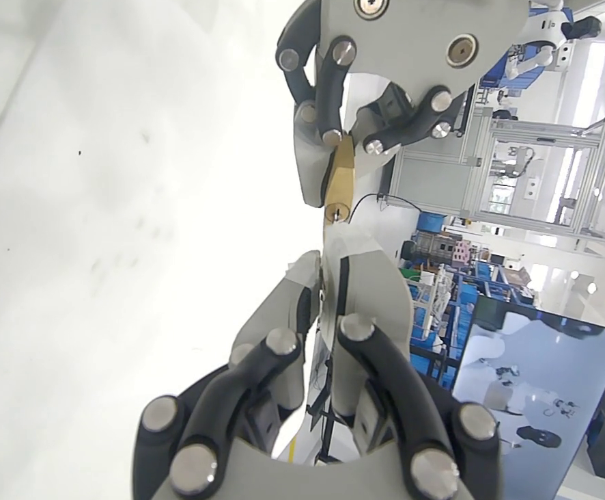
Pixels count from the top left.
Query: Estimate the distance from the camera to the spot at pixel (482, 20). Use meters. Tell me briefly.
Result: Looks like 0.117 m.
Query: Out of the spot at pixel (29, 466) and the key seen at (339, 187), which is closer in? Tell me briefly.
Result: the key seen at (339, 187)
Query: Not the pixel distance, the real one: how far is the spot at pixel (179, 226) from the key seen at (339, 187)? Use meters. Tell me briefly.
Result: About 0.160 m apart.
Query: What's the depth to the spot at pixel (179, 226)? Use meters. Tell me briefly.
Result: Around 0.266 m.
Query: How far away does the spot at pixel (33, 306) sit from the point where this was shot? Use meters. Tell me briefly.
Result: Maybe 0.184 m.
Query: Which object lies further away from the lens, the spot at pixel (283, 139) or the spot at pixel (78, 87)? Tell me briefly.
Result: That's the spot at pixel (283, 139).
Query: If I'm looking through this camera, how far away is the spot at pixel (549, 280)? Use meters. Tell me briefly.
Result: Roughly 5.510 m.
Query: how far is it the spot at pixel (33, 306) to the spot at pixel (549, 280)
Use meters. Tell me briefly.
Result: About 6.962 m apart.
